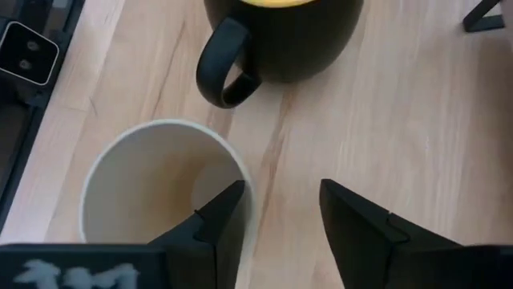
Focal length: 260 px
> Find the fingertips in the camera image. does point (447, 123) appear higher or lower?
Higher
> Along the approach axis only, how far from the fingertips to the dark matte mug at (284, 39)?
5.4 centimeters
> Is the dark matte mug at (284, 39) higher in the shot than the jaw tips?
Yes
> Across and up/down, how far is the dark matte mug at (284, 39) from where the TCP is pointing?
Right: 0.3 centimeters; up: 6.0 centimeters
